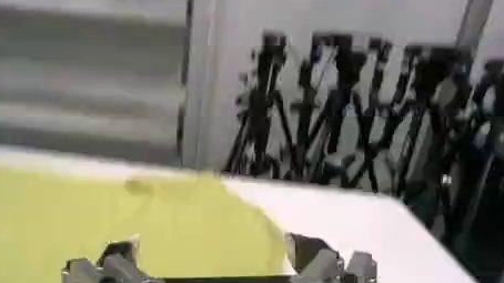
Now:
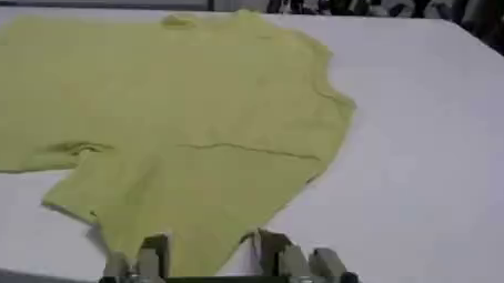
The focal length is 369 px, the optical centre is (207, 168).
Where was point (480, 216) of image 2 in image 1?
out of view
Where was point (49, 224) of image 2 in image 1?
out of view
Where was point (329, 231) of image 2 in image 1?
out of view
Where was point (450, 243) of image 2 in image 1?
out of view
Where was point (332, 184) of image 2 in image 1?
out of view
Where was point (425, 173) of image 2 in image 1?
out of view
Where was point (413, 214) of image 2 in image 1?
out of view
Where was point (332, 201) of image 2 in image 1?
out of view
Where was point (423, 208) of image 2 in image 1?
out of view
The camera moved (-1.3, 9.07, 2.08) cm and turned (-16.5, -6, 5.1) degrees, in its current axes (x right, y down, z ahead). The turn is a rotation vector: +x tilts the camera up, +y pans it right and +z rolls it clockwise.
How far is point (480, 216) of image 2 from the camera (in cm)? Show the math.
In image 1: out of view, so can't triangulate
Estimated depth ≈ 24.9 cm
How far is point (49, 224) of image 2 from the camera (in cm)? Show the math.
In image 1: out of view, so can't triangulate
Estimated depth ≈ 24.4 cm
